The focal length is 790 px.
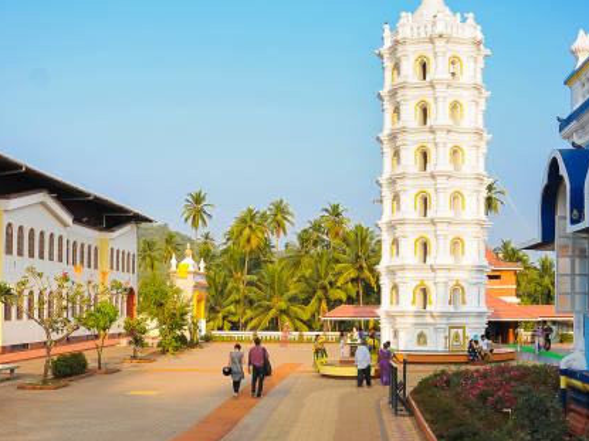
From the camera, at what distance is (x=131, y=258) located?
55.5 meters

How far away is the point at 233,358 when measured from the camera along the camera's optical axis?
21.0m

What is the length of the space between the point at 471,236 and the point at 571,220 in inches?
1044

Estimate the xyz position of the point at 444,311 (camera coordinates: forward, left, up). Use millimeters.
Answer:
(35814, -6760, -4091)

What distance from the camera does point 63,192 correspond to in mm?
43621

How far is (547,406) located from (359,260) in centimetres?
4501

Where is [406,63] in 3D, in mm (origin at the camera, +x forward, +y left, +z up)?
(36903, -5147, 7234)

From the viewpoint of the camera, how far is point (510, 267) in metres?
53.9

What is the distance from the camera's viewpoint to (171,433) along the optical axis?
14879mm

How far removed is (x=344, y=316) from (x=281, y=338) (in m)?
7.79

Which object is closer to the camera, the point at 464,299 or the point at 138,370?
the point at 138,370

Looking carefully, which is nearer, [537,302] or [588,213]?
[588,213]

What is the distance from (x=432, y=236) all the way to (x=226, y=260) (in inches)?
1098

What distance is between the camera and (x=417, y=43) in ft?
120

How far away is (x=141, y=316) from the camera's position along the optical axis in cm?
3770

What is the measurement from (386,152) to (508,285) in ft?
69.5

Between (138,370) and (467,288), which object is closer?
(138,370)

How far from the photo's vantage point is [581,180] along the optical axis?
34.8ft

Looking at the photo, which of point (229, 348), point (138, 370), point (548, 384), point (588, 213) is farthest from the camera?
point (229, 348)

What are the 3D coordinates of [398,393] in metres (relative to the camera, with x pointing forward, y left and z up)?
(18.30, -2.39, -4.00)

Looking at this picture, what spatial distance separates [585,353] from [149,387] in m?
14.7

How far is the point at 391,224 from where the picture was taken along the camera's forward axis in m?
37.0

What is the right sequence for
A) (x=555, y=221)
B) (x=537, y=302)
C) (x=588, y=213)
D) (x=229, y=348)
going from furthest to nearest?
1. (x=537, y=302)
2. (x=229, y=348)
3. (x=555, y=221)
4. (x=588, y=213)
